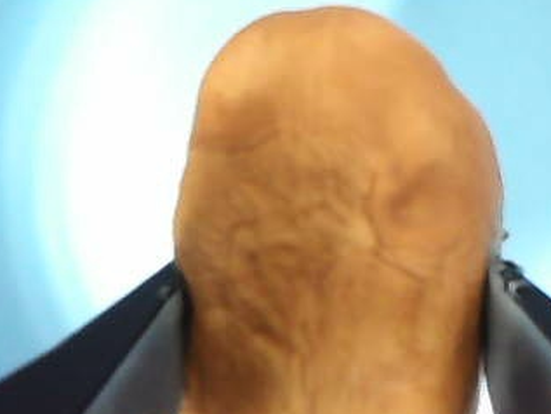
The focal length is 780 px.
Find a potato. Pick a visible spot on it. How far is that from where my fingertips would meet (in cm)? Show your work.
Where the fingertips would meet: pixel (336, 279), depth: about 13.4 cm
Potato: pixel (336, 227), depth: about 10.9 cm
Forward = object depth - fingertip depth = 10.9 - 13.4 = -2.5 cm
Right of the fingertips: about 0.0 cm
Down from the fingertips: about -1.2 cm
Total distance = sqrt(forward^2 + right^2 + down^2) = sqrt((-2.5)^2 + 0.0^2 + (-1.2)^2) = 2.8 cm
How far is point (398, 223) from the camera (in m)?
0.109
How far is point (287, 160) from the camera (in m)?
0.110
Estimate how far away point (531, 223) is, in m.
0.203
